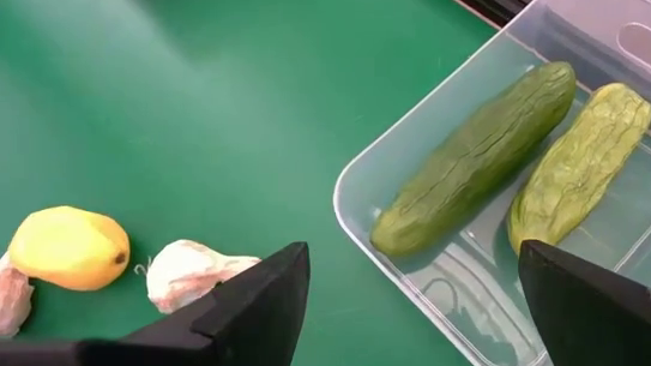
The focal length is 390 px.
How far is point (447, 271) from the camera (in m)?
0.24
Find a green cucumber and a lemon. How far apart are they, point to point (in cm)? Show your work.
Green cucumber: pixel (476, 159), depth ≈ 21.8 cm
Lemon: pixel (68, 246), depth ≈ 23.1 cm
Difference in the image plane ≈ 24.6 cm
Depth difference = 23.1 − 21.8 = 1.3 cm
Distance = √(difference in the image plane² + depth difference²) = √(24.6² + 1.3²) = 24.6 cm
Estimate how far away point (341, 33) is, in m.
0.33
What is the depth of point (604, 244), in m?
0.24
